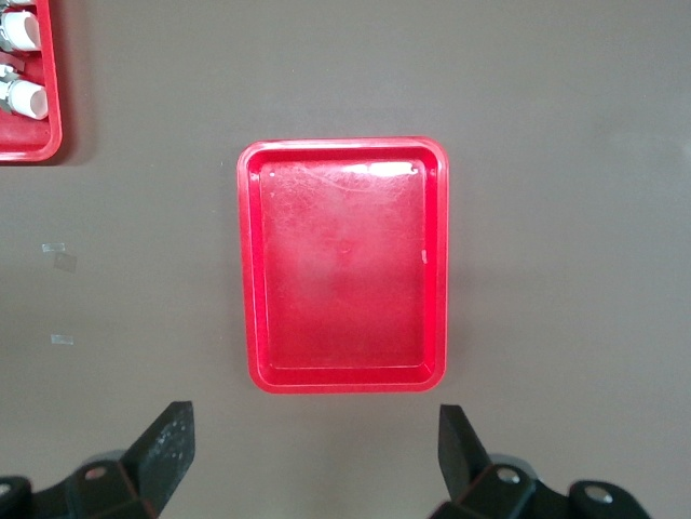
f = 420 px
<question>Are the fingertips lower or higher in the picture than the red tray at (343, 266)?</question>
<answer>lower</answer>
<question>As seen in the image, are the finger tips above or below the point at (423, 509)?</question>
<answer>above</answer>
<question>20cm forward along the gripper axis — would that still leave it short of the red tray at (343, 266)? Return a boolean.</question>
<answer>true</answer>
